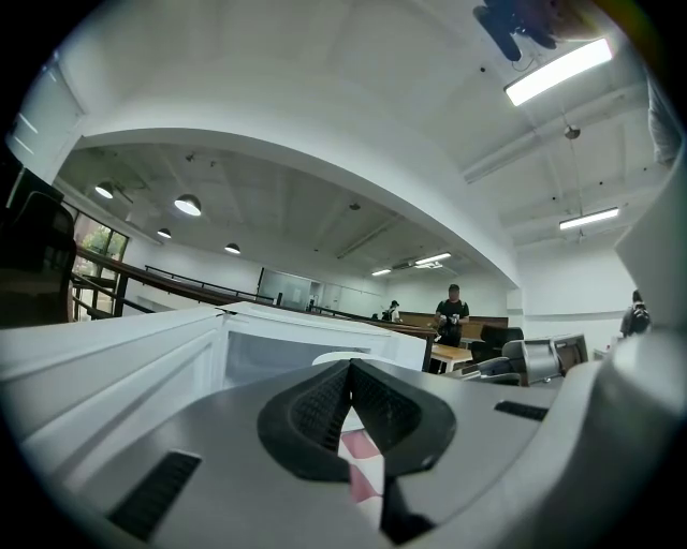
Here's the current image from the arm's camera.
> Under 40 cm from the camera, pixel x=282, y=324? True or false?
true
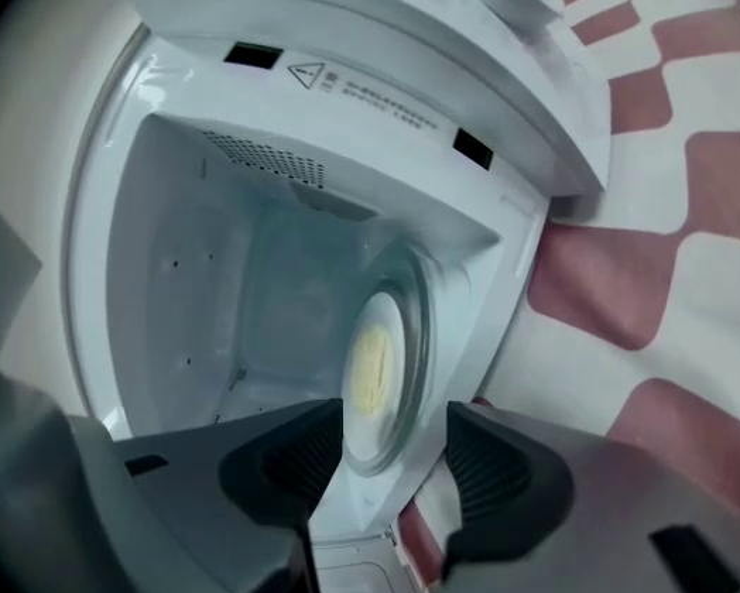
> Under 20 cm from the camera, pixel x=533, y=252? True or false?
true
